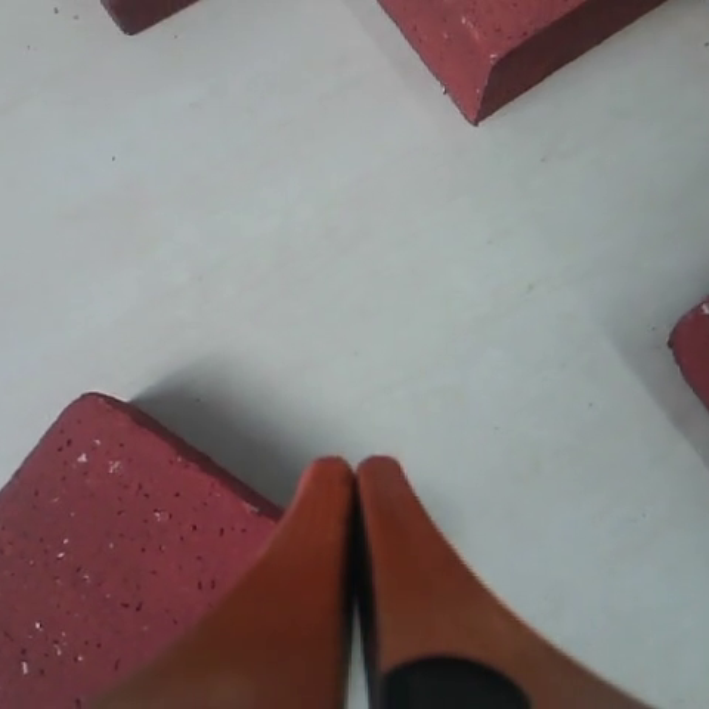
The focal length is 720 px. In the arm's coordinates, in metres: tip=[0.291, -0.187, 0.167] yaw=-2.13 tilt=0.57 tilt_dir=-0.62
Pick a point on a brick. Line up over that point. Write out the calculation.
Brick: pixel (117, 535)
Where the gripper would land: (332, 494)
Gap right in the picture ≈ -0.073 m
Gap up in the picture ≈ -0.011 m
Picture right, in the arm's axes = (cos(yaw), sin(yaw)) = (cos(-2.13), sin(-2.13)) = (-0.531, -0.848)
Picture up, in the arm's axes = (-sin(yaw), cos(yaw)) = (0.848, -0.531)
Move = gap right · picture right + gap up · picture up = -0.073 · (-0.531, -0.848) + (-0.011) · (0.848, -0.531) = (0.029, 0.068) m
Goal = tip + move = (0.291, -0.187) + (0.029, 0.068) = (0.320, -0.119) m
Length of the move = √(0.029² + 0.068²) = 0.074 m
Lined up already (within 0.02 m)? 0.074 ≥ 0.02, so no
